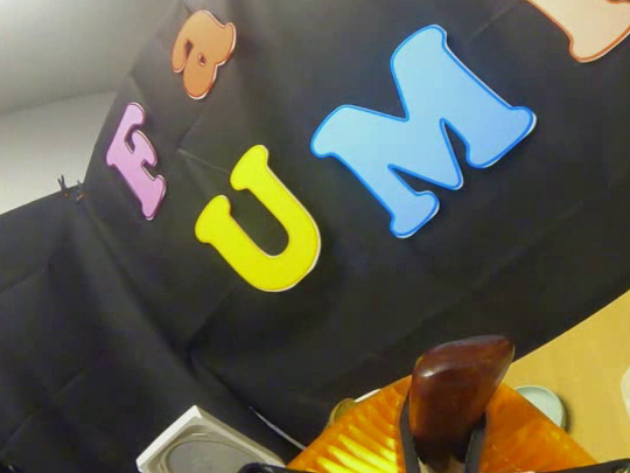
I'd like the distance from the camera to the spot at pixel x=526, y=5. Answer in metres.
Maybe 0.437 metres.

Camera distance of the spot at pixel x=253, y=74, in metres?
It's roughly 0.734 metres from the lens.

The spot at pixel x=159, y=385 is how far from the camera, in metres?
Approximately 1.030 metres.

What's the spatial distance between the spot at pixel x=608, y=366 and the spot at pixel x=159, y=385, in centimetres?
It comes to 116.8 centimetres.

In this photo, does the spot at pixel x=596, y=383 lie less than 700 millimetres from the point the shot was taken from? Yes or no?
yes

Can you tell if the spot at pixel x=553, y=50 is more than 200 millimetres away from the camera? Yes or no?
yes

